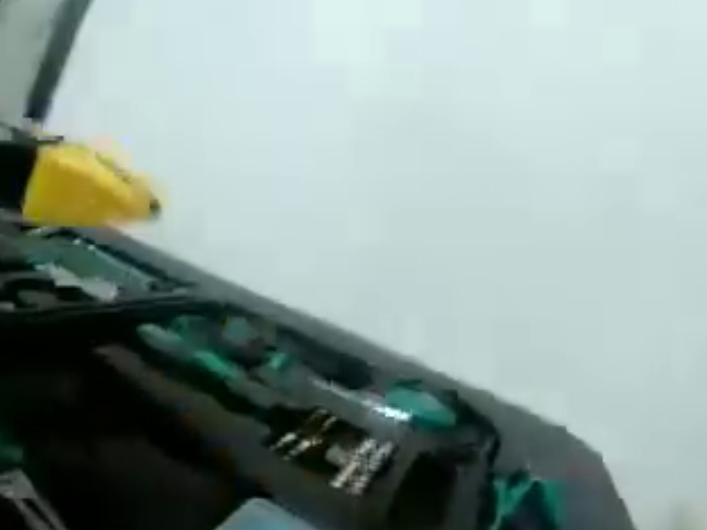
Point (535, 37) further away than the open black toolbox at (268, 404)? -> yes
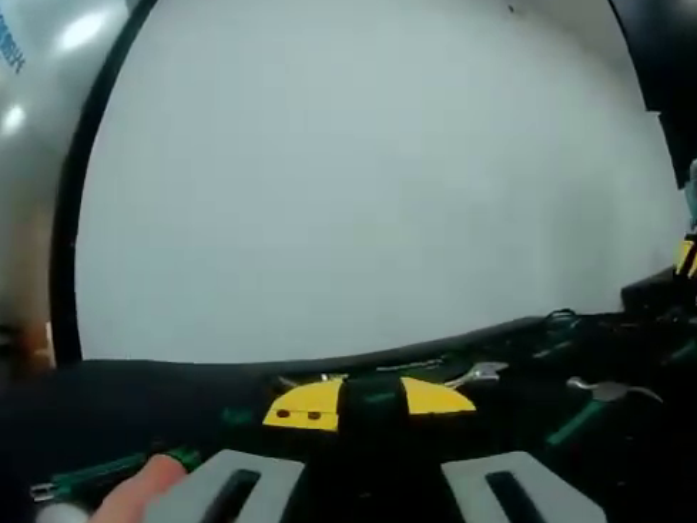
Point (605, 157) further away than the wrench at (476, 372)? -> yes
